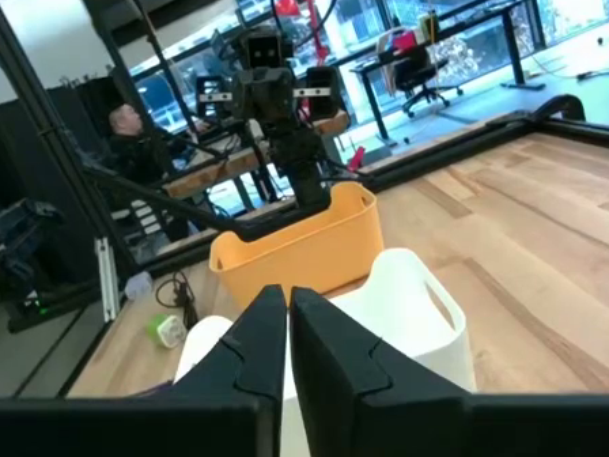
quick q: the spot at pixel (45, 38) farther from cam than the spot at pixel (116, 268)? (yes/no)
yes

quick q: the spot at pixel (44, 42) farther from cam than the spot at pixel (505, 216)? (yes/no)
yes

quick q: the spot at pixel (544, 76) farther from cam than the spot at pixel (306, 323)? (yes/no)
yes

